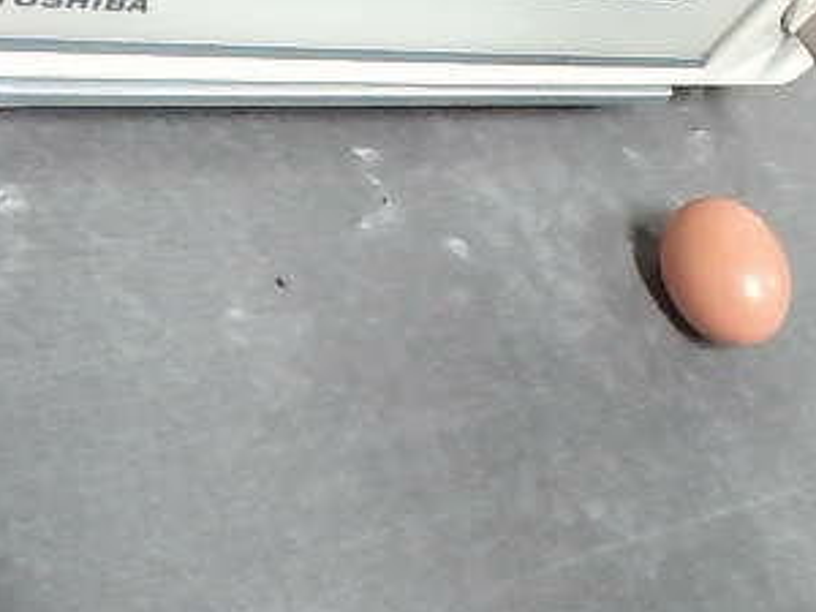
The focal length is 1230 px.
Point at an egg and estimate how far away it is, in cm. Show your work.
Position in the image: (724, 262)
Edge pixels: (726, 199), (726, 344)
Apparent span = 344 − 199 = 145 px
Real span ≈ 5.4 cm
Distance from the camera = focal length × real span ÷ apparent span = 1230 × 5.4 ÷ 145 = 45.8 cm
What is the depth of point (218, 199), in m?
0.385
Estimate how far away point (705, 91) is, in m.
0.551
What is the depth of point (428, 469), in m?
0.376
